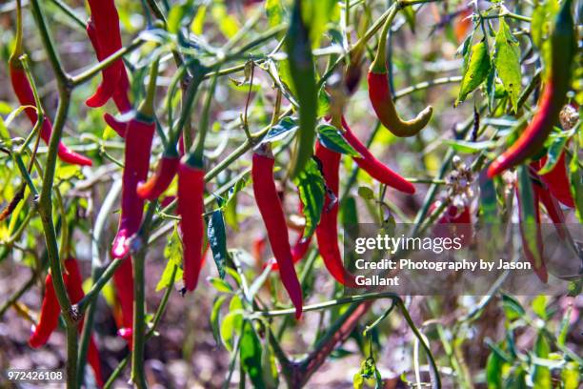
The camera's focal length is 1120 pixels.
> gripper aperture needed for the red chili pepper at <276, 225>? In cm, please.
1.1 cm.
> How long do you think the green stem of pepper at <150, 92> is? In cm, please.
3.1 cm.
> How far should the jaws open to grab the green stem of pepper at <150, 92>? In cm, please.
0.5 cm.
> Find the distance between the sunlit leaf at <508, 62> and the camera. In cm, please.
62.7 cm.
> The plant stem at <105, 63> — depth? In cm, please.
55.8 cm.
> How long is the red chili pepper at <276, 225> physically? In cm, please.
9.4 cm.
